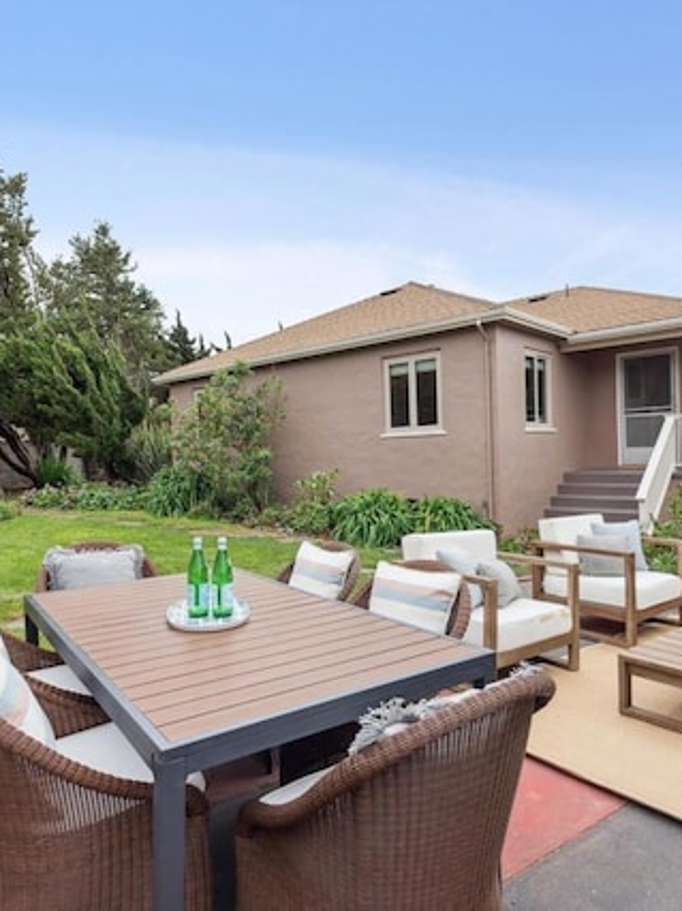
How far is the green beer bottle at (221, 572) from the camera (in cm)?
277.9
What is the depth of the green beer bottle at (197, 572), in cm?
273.8
